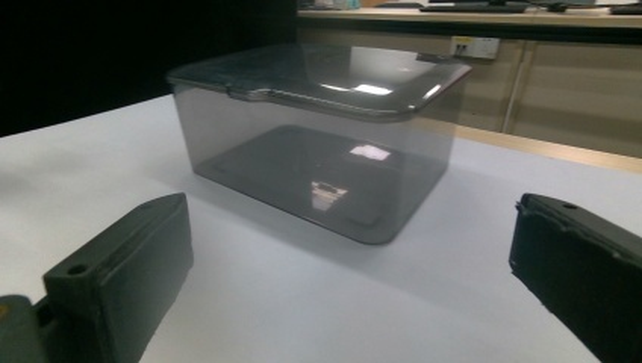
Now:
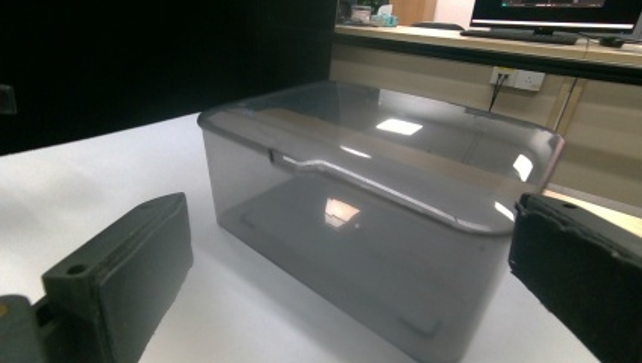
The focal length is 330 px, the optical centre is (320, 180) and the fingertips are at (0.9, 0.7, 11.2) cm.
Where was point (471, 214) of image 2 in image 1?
[384, 105]
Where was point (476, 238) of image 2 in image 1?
[385, 121]
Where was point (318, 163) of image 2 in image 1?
[266, 91]
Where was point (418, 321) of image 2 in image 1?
[362, 217]
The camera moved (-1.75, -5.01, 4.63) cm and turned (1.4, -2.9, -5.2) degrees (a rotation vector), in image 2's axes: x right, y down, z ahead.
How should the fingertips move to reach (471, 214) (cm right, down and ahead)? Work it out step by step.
Match in image 1: (384, 105)
Lens distortion: small
With the camera's turn undone = (384, 105) rotated by (-1.4, 2.9, 5.2) degrees = (407, 119)
Parallax in y = 119 - 214 = -95 px
Pixels from centre = 119 - 180 = -61 px
Depth = (focal length × move down - pixels from centre × move ahead) / parallax = (330 × (-5.01) - (-61) × 4.63) / (-95) = (-1653.3 - (-282.43)) / (-95) = -1370.87 / (-95) = 14.4 cm
Right of the camera = (x - centre x) × depth / focal length = (471 - 320) × 14.4 / 330 = 6.6 cm
Down from the camera = (y - centre y) × depth / focal length = (214 - 180) × 14.4 / 330 = 1.5 cm
Offset = (right, down, depth) - fingertips = (6.6, 1.5, 14.4) - (0.9, 0.7, 11.2) = (5.7, 0.8, 3.2) cm
Would the fingertips close on that exact spot? no
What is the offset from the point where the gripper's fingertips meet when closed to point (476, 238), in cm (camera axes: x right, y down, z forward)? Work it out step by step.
Match in image 1: (385, 121)
Lens distortion: small
With the camera's turn undone = (385, 121) rotated by (-1.4, 2.9, 5.2) degrees = (407, 136)
Parallax in y = 136 - 238 = -102 px
Pixels from centre = 136 - 180 = -44 px
Depth = (focal length × move down - pixels from centre × move ahead) / parallax = (330 × (-5.01) - (-44) × 4.63) / (-102) = (-1653.3 - (-203.72)) / (-102) = -1449.58 / (-102) = 14.2 cm
Right of the camera = (x - centre x) × depth / focal length = (476 - 320) × 14.2 / 330 = 6.7 cm
Down from the camera = (y - centre y) × depth / focal length = (238 - 180) × 14.2 / 330 = 2.5 cm
Offset = (right, down, depth) - fingertips = (6.7, 2.5, 14.2) - (0.9, 0.7, 11.2) = (5.8, 1.8, 3.0) cm
Would the fingertips close on that exact spot? no
